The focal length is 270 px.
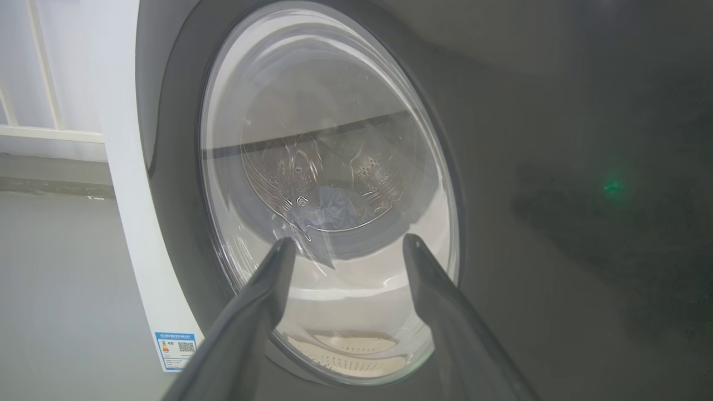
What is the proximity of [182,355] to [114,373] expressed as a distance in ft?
0.511

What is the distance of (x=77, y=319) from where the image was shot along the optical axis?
1.920 ft

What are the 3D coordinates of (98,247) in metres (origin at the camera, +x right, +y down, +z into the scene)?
(-0.799, 0.167, 0.807)

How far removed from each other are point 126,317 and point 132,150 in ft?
1.710

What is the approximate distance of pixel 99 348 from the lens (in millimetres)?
533

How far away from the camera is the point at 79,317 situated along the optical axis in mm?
591

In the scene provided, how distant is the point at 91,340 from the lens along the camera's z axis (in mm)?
547

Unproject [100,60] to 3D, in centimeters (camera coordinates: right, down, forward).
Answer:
(-28.2, -14.7, 28.3)

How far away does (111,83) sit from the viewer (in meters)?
0.293

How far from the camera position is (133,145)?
32.5 centimetres

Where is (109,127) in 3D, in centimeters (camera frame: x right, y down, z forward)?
(-29.6, -7.9, 31.3)

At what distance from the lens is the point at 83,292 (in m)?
0.656

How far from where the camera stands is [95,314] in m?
0.605

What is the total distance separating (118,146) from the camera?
0.323m

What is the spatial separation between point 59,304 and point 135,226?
519 mm
